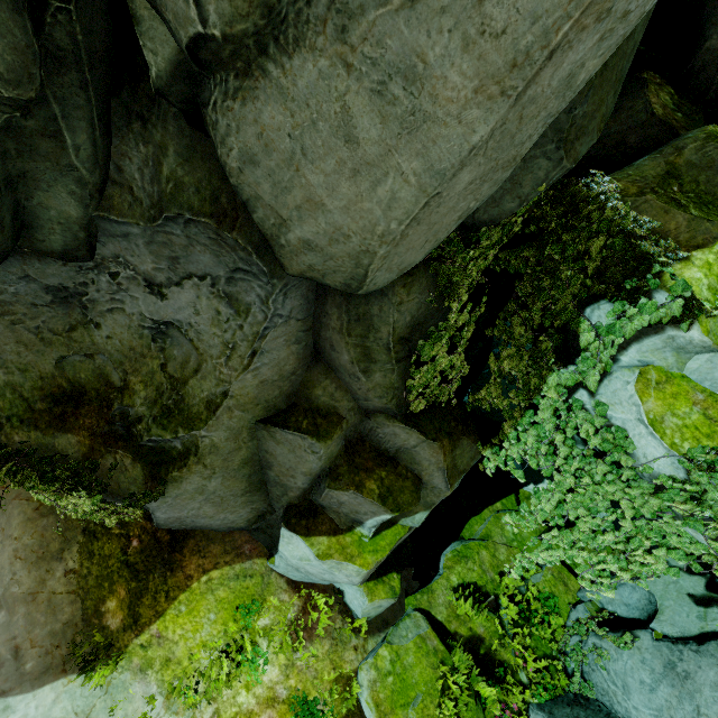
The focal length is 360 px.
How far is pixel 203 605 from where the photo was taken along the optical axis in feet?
22.8

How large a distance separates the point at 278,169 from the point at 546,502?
219 inches

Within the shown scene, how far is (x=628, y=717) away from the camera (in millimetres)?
6969

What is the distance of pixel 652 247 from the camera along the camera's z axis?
4371mm

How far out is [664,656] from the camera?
7.03m

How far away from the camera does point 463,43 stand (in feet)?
7.17

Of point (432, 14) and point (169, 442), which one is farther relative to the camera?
point (169, 442)

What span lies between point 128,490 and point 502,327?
6.48 metres

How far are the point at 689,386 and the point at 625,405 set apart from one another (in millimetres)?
797

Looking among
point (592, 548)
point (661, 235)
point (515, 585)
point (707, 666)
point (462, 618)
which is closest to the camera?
point (661, 235)

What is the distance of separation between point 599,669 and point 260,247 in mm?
10968

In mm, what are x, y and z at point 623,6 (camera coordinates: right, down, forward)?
(1577, -2106, 2143)

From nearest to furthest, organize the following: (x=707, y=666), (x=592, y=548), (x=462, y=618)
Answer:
(x=592, y=548), (x=707, y=666), (x=462, y=618)

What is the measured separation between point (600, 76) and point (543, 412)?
13.0ft

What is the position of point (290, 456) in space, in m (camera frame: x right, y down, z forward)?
(-1.14, 1.61, 5.94)

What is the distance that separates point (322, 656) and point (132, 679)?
3.63 metres

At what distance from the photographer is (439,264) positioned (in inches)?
197

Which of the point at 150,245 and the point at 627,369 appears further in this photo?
the point at 627,369

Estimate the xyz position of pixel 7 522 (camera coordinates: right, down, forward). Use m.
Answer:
(-6.29, 2.92, 6.42)

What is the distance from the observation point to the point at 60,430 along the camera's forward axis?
5055 millimetres

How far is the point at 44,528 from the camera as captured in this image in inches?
245

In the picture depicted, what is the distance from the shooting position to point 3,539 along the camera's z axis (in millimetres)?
6414

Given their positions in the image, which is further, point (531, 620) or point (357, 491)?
point (531, 620)
